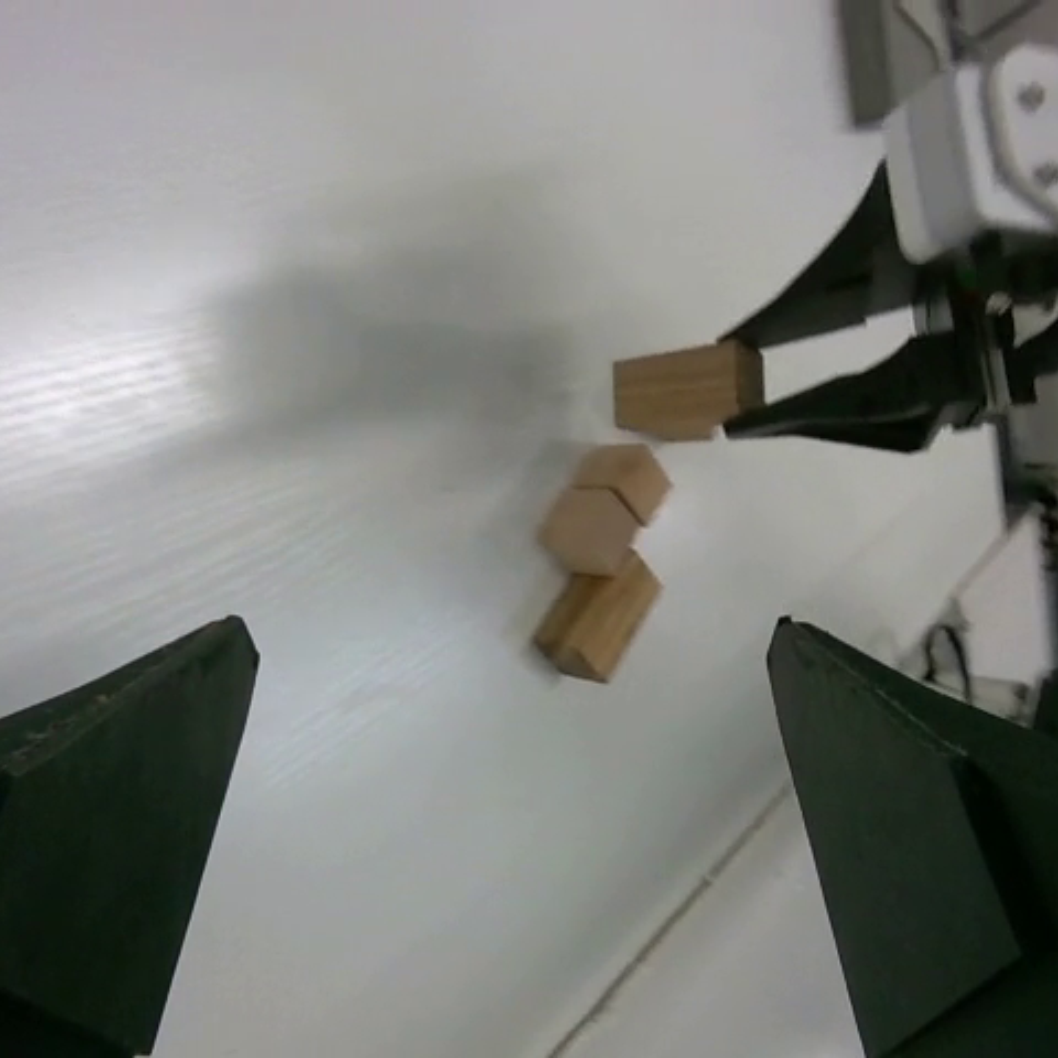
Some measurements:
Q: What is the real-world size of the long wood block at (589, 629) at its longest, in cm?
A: It measures roughly 6.5 cm.
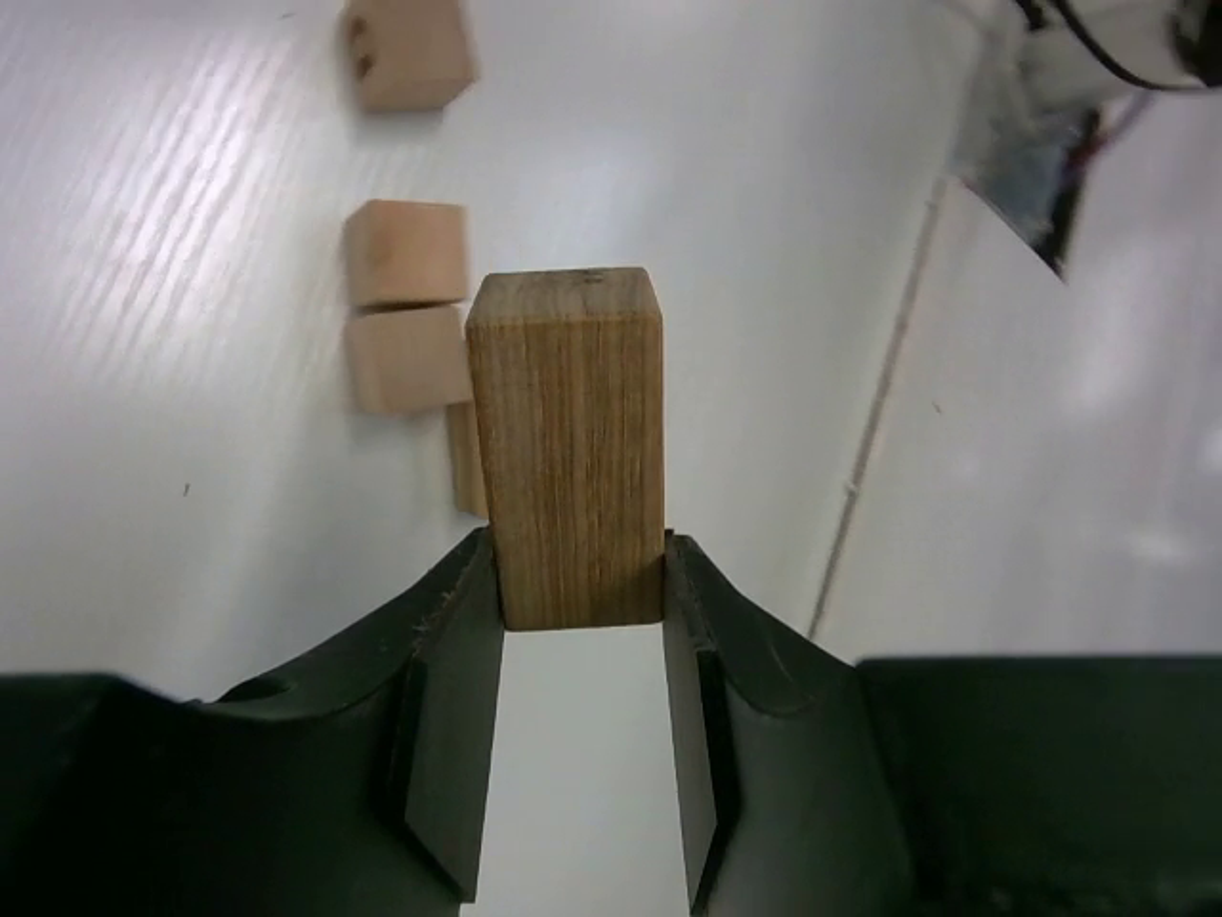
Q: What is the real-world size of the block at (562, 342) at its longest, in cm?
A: It measures roughly 6.4 cm.
